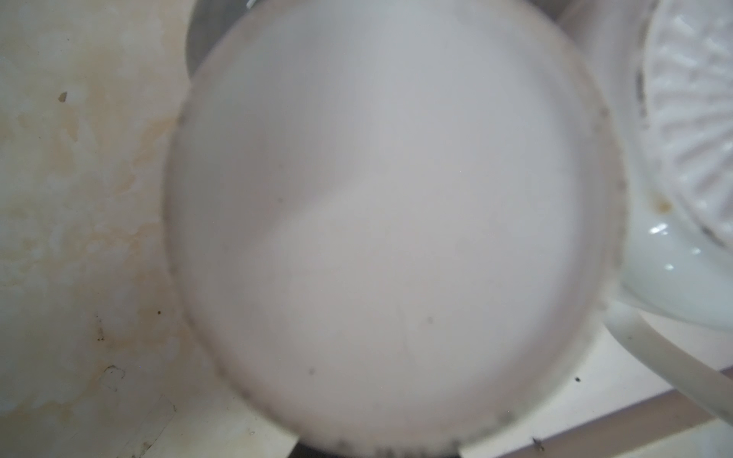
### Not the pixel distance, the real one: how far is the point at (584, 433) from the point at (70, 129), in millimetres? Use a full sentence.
Measured point to point, the point at (584, 433) and the point at (70, 129) are 323 mm apart.

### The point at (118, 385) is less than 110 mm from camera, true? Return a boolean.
False

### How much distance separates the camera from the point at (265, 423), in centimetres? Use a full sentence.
Seen from the camera, the point at (265, 423) lies at a depth of 13.8 cm.

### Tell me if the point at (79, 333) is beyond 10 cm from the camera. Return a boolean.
True

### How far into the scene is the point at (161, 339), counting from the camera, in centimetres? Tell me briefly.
The depth of the point at (161, 339) is 14.3 cm.

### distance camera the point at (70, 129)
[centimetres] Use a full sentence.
Relative to the camera, the point at (70, 129) sits at a depth of 15.2 cm.

